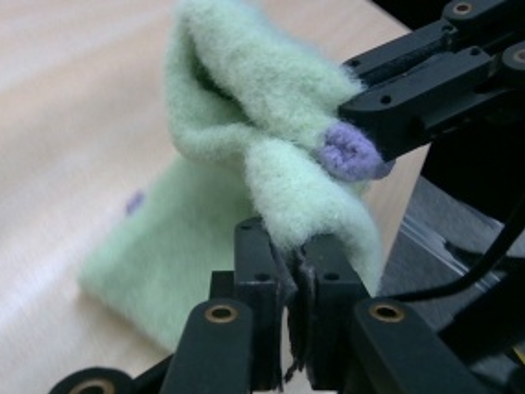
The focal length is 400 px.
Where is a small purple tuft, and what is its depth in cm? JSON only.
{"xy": [349, 155], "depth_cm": 9.4}
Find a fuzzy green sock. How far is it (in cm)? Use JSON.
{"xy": [275, 159], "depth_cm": 9.5}
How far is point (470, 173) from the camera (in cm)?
117.3
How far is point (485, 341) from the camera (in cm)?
39.7
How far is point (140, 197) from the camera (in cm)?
16.6
